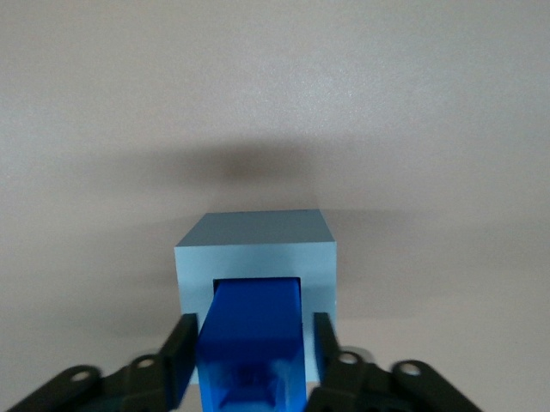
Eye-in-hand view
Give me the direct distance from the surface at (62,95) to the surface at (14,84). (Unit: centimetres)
Estimated: 3.5 cm.
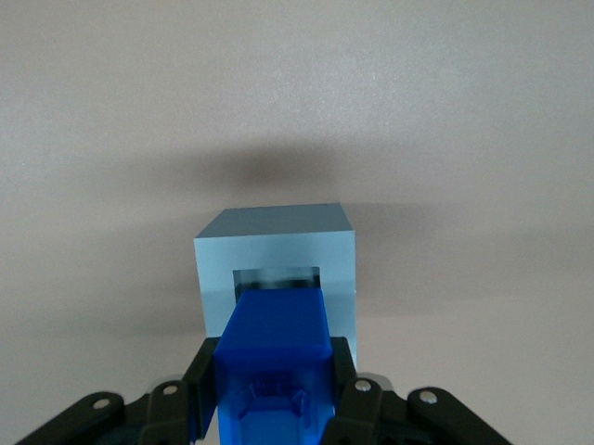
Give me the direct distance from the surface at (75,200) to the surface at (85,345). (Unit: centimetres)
Estimated: 12.8 cm.
